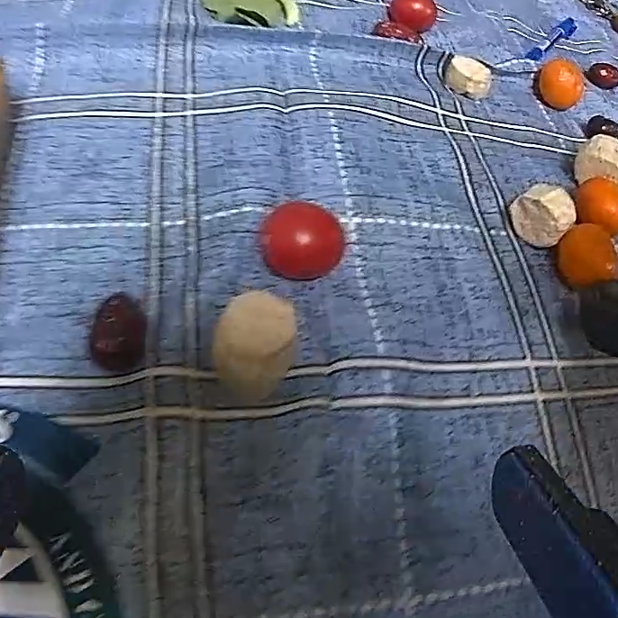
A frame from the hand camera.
[request] To make the dark date's bounding box enclose the tomato at 302,240 as well, do you extend it on the left or right side?
A. right
B. left
[reply] A.
[request] Along the camera's left-right direction, which way would the tomato at 302,240 have to move to get farther from the dark date: left or right?
A. right
B. left
[reply] A.
[request] Which is safer from a crop that removes the bottom part of the photo, the pale chunk or the tomato at 302,240?
A. the pale chunk
B. the tomato
[reply] B.
[request] If the photo is revealed on screen with a downward wipe, which of the pale chunk or the tomato at 302,240 shows up first?
A. the tomato
B. the pale chunk
[reply] A.
